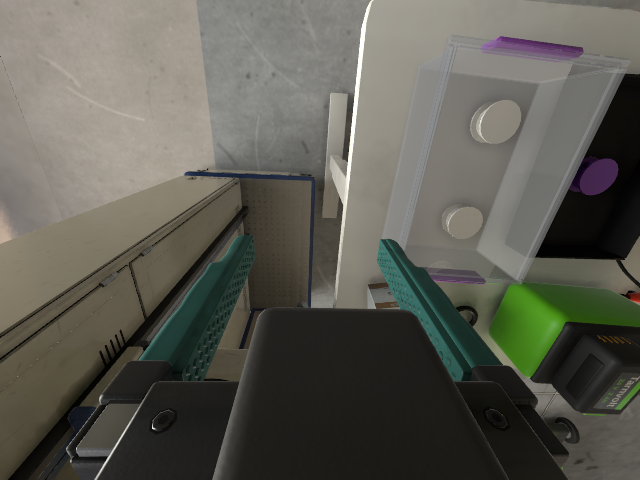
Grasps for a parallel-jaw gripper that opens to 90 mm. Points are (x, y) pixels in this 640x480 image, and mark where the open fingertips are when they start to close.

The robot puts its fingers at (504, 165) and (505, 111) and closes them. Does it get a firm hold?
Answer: No

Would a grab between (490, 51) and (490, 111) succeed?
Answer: No

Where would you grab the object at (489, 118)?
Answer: [[484, 151], [497, 92]]

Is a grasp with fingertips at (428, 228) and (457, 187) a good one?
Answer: No

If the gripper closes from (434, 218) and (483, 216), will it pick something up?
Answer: Yes

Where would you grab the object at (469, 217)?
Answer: [[443, 237], [475, 199]]

